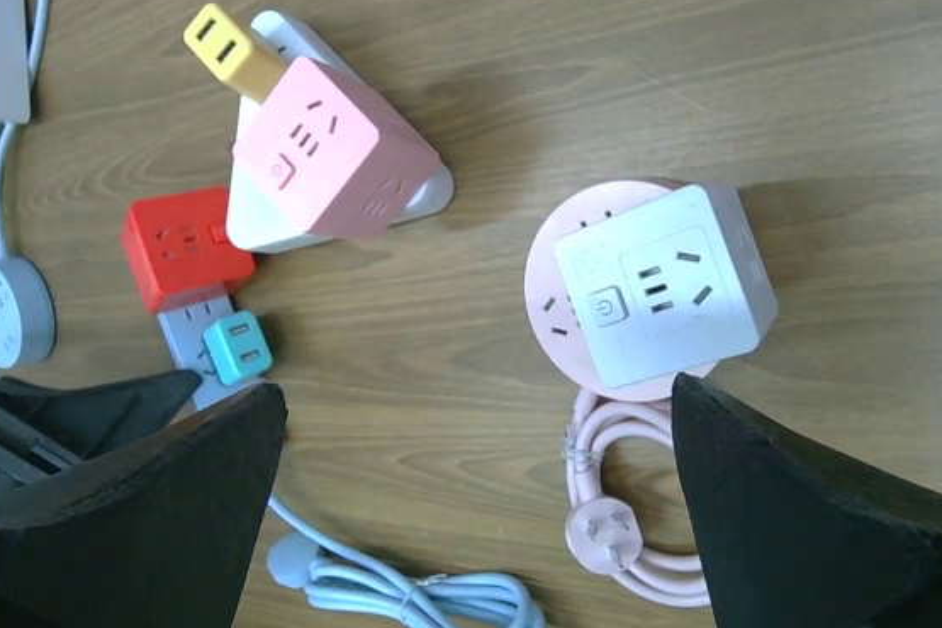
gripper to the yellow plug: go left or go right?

Left, no doubt.

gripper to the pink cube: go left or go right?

Left, no doubt.

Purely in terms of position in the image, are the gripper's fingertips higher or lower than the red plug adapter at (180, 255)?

In the image, the gripper's fingertips appear lower than the red plug adapter at (180, 255).

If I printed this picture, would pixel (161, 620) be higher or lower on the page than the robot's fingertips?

In the picture, pixel (161, 620) appears lower than the robot's fingertips.

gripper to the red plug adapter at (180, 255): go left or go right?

Left, no doubt.

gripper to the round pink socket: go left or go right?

Right, no doubt.

